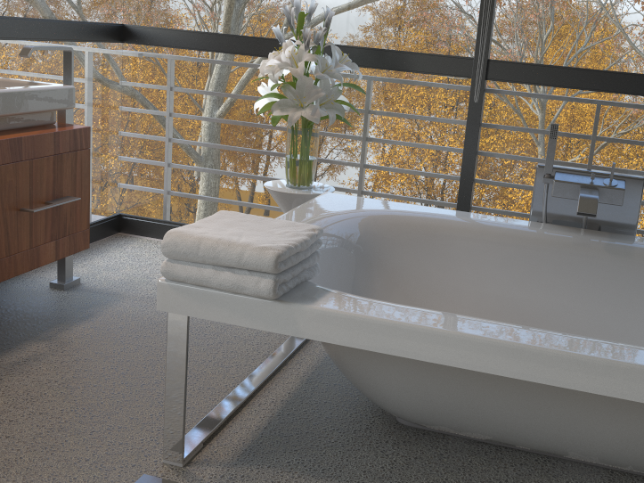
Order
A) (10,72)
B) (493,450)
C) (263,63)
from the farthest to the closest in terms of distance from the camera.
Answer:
(10,72), (263,63), (493,450)

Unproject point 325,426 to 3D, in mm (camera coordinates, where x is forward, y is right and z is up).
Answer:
(2371, 12, -549)

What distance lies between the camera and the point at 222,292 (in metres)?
1.95

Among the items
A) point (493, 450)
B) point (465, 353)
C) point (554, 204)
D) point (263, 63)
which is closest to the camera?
point (465, 353)

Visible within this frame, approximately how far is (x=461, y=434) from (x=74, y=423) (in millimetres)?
1106

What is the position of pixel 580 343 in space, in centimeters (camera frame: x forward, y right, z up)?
(177, 59, -23)

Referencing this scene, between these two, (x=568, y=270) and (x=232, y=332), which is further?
(x=232, y=332)

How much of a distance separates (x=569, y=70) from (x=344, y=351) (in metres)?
1.86

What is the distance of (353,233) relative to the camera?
2.82 meters

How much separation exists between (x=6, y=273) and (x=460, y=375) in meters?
1.60

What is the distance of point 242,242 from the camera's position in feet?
6.25

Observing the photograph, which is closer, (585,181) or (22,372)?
(22,372)

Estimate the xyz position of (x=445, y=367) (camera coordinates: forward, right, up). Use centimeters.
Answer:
(206, 32, -33)

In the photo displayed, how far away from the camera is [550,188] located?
9.76 ft

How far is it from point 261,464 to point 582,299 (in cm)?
129

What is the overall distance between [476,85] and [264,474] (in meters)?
2.08

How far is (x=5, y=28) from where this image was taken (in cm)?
324

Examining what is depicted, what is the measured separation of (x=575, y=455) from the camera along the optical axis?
2168 millimetres

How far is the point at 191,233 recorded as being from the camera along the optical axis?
1959mm

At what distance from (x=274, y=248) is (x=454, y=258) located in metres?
1.17

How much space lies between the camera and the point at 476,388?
207cm

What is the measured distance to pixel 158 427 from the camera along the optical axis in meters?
2.31

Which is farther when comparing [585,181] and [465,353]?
[585,181]
